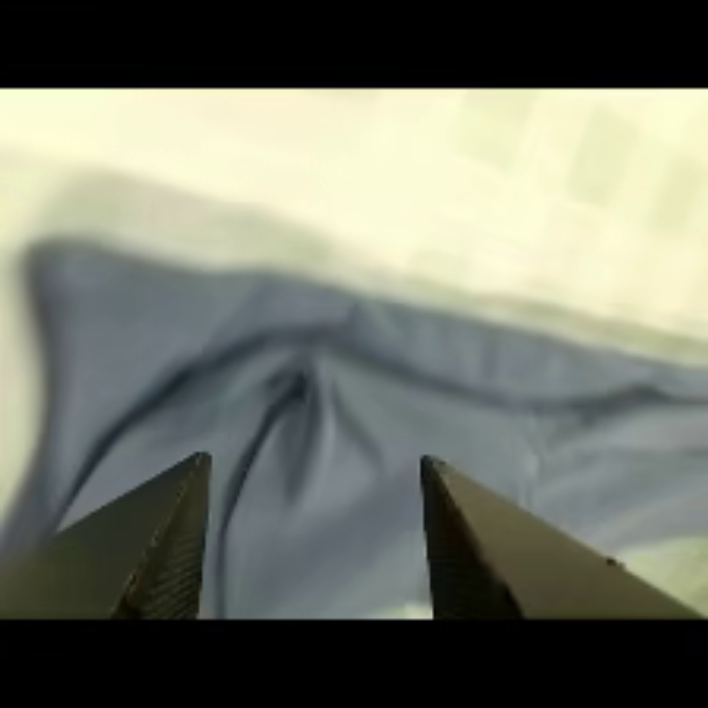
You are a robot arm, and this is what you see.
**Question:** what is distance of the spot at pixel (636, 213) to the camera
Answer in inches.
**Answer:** 15.3 inches

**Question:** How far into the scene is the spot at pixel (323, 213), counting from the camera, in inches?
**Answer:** 10.7 inches

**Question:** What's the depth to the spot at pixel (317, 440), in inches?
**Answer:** 12.7 inches

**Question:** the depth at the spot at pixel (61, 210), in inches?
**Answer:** 8.5 inches

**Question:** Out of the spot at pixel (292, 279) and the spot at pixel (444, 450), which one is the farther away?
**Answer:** The spot at pixel (444, 450)

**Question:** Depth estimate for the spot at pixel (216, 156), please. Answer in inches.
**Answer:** 9.4 inches

